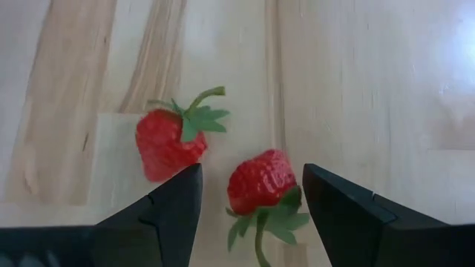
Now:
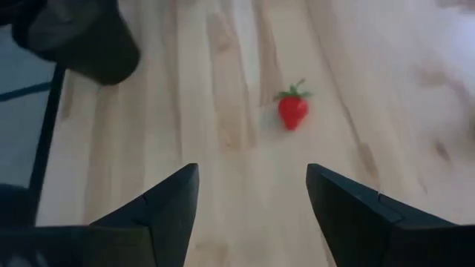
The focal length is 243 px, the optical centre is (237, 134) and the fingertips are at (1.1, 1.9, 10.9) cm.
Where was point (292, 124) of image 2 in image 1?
[158, 171]
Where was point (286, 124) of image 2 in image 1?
[145, 166]
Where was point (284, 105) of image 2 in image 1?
[152, 127]
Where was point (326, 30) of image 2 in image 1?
out of view
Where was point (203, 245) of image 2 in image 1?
out of view
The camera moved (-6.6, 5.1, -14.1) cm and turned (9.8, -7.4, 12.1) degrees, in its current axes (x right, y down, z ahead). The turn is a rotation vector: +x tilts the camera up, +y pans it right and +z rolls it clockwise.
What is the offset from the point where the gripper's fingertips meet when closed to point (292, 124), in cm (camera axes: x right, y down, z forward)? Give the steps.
Same point in image 1: (158, 171)
Lens distortion: small
Without the rotation = (158, 171) rotated by (-9.8, 7.4, -12.1) degrees = (202, 226)
Parallax in y = 226 − 124 = 102 px
Pixels from centre = 226 − 134 = 92 px
Depth = (focal length × move down − pixels from centre × move ahead) ÷ parallax = (243 × 5.1 − 92 × (-14.1)) ÷ 102 = (1239.3 − (-1297.2)) ÷ 102 = 2536.5 ÷ 102 = 24.9 cm
Right of the camera = (x − centre x) × depth ÷ focal length = (292 − 237) × 24.9 ÷ 243 = 5.6 cm
Down from the camera = (y − centre y) × depth ÷ focal length = (124 − 134) × 24.9 ÷ 243 = -1.0 cm
Offset = (right, down, depth) − fingertips = (5.6, -1.0, 24.9) − (1.1, 1.9, 10.9) = (4.5, -2.9, 14.0) cm
Is that point where the fingertips would close? no
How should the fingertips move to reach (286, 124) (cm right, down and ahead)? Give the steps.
Same point in image 1: (145, 166)
Lens distortion: small
Without the rotation = (145, 166) rotated by (-9.8, 7.4, -12.1) degrees = (189, 223)
Parallax in y = 223 − 124 = 99 px
Pixels from centre = 223 − 134 = 89 px
Depth = (focal length × move down − pixels from centre × move ahead) ÷ parallax = (243 × 5.1 − 89 × (-14.1)) ÷ 99 = (1239.3 − (-1254.9)) ÷ 99 = 2494.2 ÷ 99 = 25.2 cm
Right of the camera = (x − centre x) × depth ÷ focal length = (286 − 237) × 25.2 ÷ 243 = 5.1 cm
Down from the camera = (y − centre y) × depth ÷ focal length = (124 − 134) × 25.2 ÷ 243 = -1.0 cm
Offset = (right, down, depth) − fingertips = (5.1, -1.0, 25.2) − (1.1, 1.9, 10.9) = (4.0, -2.9, 14.3) cm
Is that point where the fingertips would close? no
